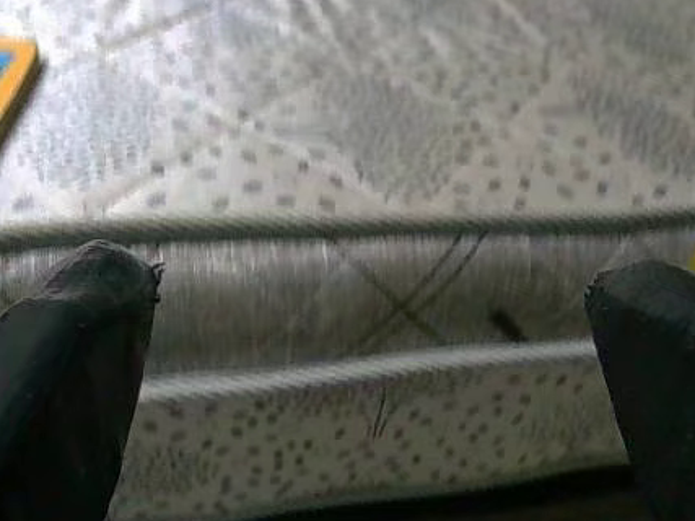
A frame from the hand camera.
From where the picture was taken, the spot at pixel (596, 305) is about 10.0 centimetres away.
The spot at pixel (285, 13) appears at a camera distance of 43.6 centimetres.
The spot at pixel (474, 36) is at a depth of 45.4 centimetres.
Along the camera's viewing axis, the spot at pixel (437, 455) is 38.5 centimetres out.
